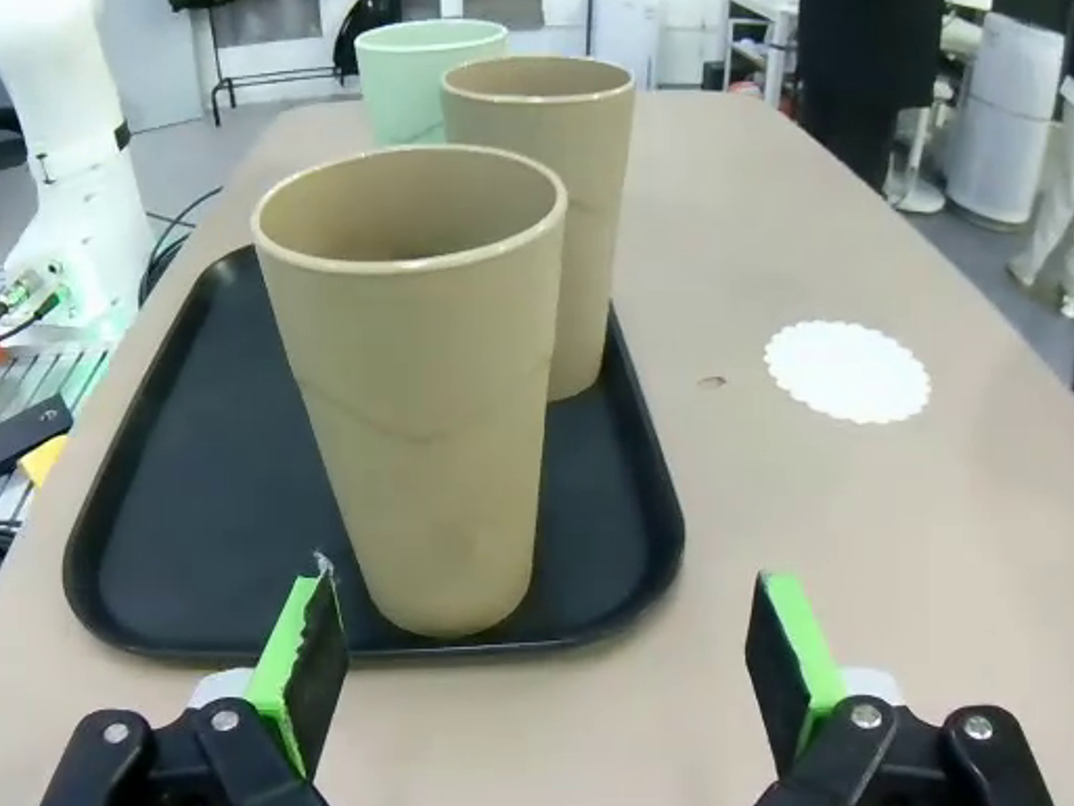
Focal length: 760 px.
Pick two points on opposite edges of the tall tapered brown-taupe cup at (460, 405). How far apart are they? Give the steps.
True size ≈ 16.4 cm
Edge pixels: (392, 150), (514, 605)
Size in pixels = √((514 − 392)² + (605 − 150)²) = 471 px
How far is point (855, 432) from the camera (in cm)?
36.2
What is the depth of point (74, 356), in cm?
66.7
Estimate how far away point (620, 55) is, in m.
3.816
